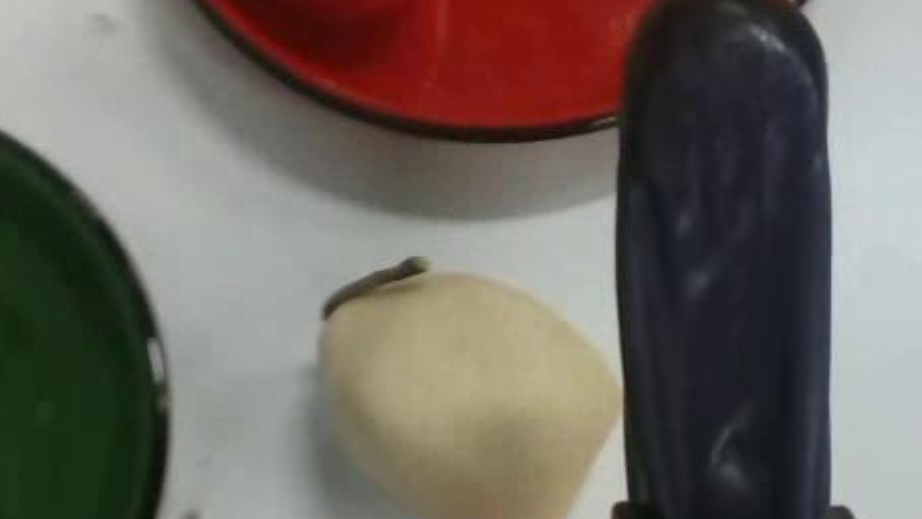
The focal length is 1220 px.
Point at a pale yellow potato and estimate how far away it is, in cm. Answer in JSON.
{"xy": [471, 402], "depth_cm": 32.1}
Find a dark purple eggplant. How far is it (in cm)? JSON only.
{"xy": [725, 332], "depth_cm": 17.1}
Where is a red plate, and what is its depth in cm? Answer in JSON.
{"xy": [578, 31], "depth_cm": 41.2}
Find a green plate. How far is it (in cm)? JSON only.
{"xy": [9, 475], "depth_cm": 37.5}
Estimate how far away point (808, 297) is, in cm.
17.3
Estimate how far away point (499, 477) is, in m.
0.321
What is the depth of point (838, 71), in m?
0.411
